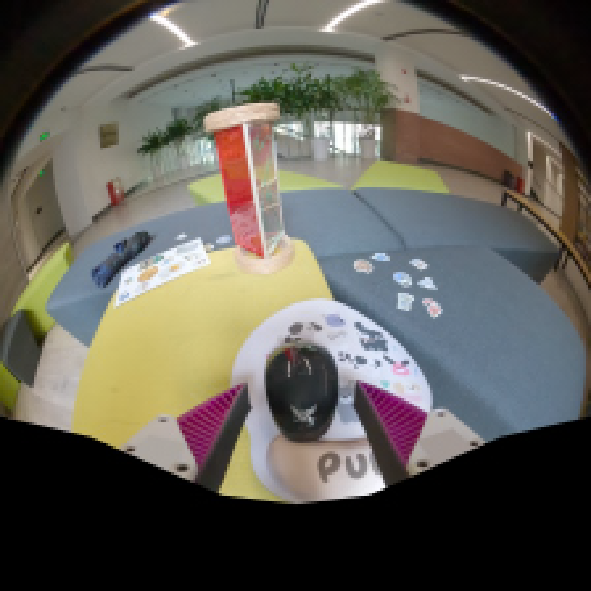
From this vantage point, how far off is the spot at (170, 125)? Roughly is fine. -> ~13 feet
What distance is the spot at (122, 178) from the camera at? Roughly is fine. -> ~13 feet
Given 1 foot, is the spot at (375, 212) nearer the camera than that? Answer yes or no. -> no
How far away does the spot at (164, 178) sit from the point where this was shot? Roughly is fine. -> ~15 feet
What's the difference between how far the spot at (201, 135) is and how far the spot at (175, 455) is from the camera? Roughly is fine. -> ~14 feet
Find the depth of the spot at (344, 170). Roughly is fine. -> ~10 feet
